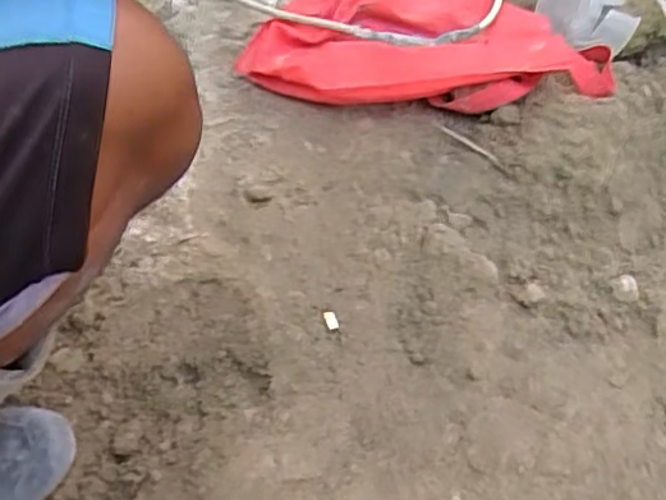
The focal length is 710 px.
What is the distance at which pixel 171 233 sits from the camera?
0.745 m

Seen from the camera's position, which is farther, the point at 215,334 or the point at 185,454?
the point at 215,334

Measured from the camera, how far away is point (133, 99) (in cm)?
36.6

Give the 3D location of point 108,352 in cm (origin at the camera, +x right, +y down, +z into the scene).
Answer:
(-21.5, 9.8, 68.5)

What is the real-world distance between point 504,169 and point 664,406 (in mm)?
280

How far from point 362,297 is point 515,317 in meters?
0.148

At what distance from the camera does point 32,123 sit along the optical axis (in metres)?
0.346

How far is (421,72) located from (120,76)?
1.458ft

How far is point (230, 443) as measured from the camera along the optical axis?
0.610m

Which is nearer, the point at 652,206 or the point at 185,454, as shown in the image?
the point at 185,454

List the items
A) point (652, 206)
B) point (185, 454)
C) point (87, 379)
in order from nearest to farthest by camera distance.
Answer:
point (185, 454) < point (87, 379) < point (652, 206)

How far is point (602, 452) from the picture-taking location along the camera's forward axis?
1.932 ft

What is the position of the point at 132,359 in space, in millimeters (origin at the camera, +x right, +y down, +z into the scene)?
(-189, 104, 677)

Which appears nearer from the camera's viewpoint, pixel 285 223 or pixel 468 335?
pixel 468 335

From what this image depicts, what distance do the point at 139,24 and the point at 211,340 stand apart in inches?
14.39

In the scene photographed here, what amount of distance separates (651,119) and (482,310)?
0.303m

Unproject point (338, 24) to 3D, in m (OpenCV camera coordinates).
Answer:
(0.006, -0.259, 0.825)

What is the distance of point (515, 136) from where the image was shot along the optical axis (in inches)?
29.71

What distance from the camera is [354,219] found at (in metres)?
0.763

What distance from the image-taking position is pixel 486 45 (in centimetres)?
78.9

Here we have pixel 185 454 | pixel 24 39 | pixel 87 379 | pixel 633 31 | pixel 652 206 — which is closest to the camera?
pixel 24 39

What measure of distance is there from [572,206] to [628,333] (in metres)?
0.144

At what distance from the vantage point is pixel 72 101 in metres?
0.351
